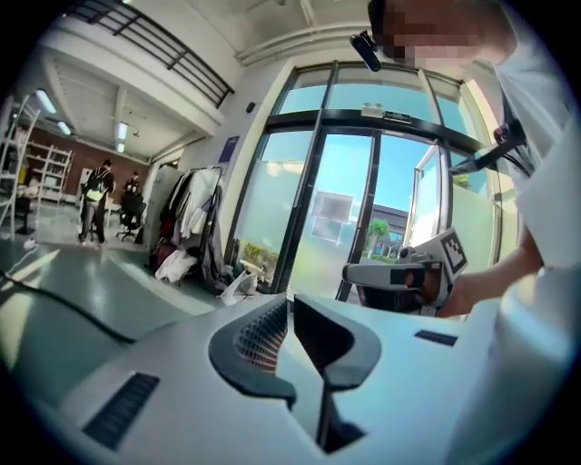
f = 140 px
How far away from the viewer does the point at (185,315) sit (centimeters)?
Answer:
101.2 centimeters
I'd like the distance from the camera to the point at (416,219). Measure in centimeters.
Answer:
140.4 centimeters
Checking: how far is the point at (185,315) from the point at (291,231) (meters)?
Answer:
1.489 meters
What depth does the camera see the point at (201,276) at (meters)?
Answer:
1.547 meters
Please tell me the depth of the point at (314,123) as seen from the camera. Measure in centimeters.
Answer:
176.0 centimeters
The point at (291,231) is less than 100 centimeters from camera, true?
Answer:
Nope
